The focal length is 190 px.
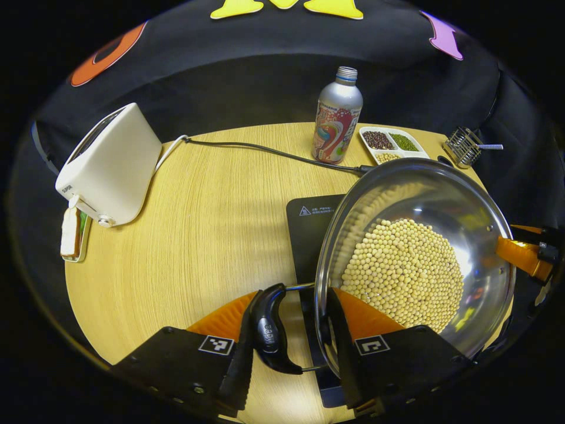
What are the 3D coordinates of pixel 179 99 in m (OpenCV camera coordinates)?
(-0.227, -0.268, 0.288)

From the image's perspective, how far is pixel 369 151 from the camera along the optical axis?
0.296 metres

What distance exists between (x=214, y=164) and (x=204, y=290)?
0.219m

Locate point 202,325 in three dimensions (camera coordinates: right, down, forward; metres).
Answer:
(-0.044, 0.067, 0.076)

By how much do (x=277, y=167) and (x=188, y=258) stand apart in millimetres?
196

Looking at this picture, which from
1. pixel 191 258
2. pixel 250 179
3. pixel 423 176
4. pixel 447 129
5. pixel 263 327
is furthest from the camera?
pixel 447 129

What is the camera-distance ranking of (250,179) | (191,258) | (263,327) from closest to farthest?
(263,327) → (191,258) → (250,179)

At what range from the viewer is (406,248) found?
0.548 feet

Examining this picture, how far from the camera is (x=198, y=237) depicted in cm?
22.5

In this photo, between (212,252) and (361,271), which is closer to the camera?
(361,271)

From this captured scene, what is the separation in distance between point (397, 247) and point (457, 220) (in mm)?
100

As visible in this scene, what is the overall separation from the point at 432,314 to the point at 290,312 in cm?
16.4

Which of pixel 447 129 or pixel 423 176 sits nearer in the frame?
pixel 423 176

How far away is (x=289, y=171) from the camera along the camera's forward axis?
27.9 centimetres

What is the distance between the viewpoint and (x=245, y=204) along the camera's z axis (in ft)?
0.817

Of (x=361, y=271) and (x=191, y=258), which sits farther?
(x=191, y=258)

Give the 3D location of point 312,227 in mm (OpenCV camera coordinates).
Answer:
(32, 19, 195)

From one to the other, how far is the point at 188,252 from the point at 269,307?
0.159m

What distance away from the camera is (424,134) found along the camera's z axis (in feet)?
1.148

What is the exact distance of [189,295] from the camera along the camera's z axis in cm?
19.1

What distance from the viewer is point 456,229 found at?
0.161 metres

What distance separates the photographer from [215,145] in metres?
0.319

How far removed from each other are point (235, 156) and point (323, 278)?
0.269 metres
